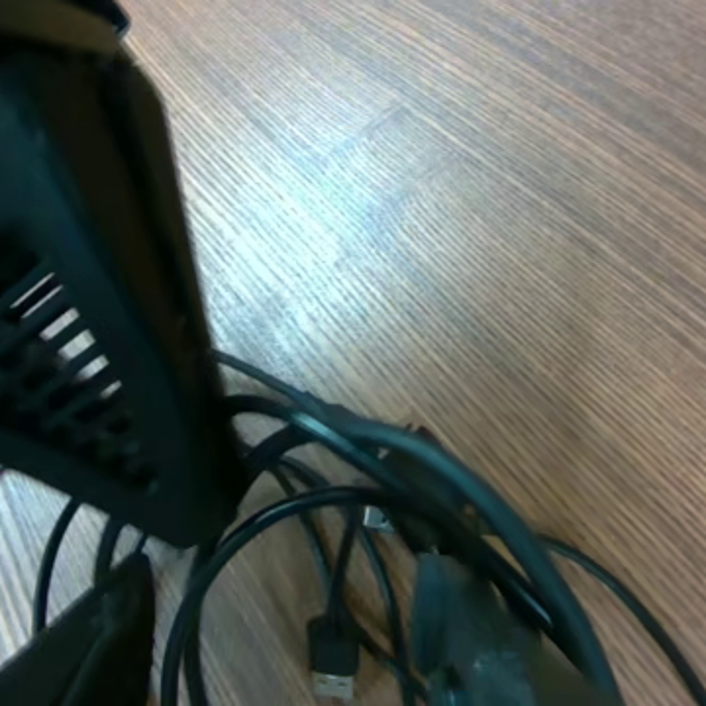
Q: How much must you move, and which ways, to put your fingers on the plug at (332, 640)? Use m.
A: In the tool frame, the plug at (332, 640) is offset from the fingertips by 0.011 m right, 0.081 m down and 0.060 m forward.
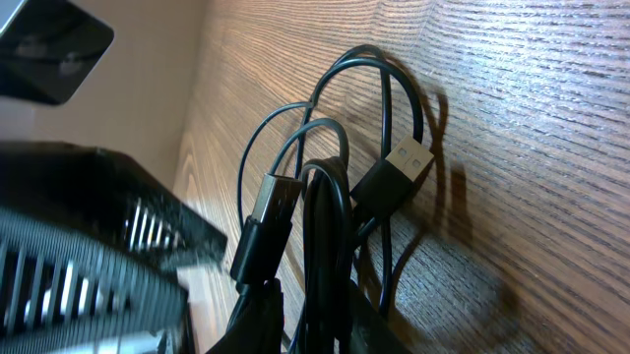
Q: How much must you move, and which ways, to put your fingers on the plug at (381, 191)? Use m.
A: In the tool frame, the plug at (381, 191) is offset from the fingertips by 0.022 m right, 0.024 m up and 0.020 m forward.
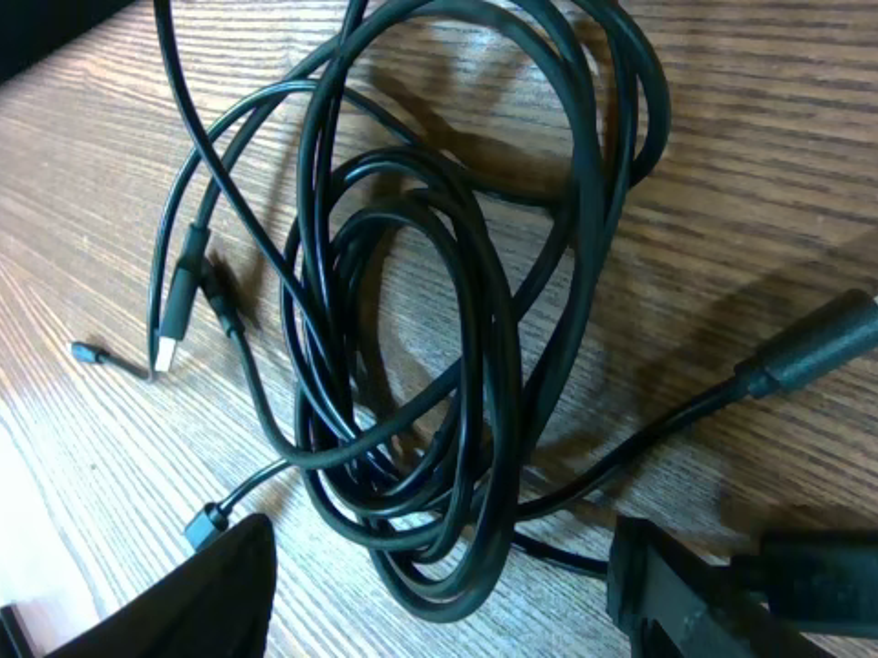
Q: How much must you move, and which ways, to put your fingers on the plug at (853, 583)? Use m.
A: In the tool frame, the plug at (853, 583) is offset from the fingertips by 0.061 m right, 0.002 m down and 0.006 m back.
